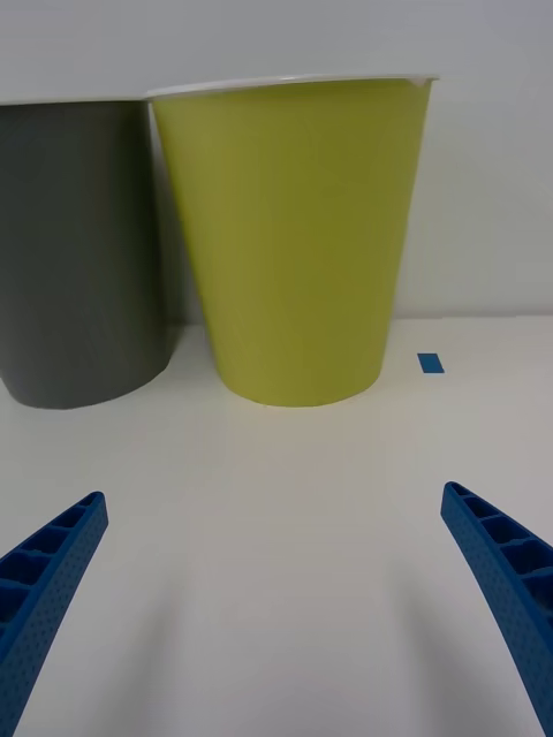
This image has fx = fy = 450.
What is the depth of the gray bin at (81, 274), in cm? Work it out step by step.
True span ≈ 22.9 cm
Edge pixels: (74, 102), (86, 405)
Apparent span = √((86 − 74)² + (405 − 102)²) = 303 px
Depth = focal length × true span / apparent span = 450 × 22.9 / 303 = 34.0 cm
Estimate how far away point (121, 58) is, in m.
0.408
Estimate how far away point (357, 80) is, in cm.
23.6
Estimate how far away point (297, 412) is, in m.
0.365
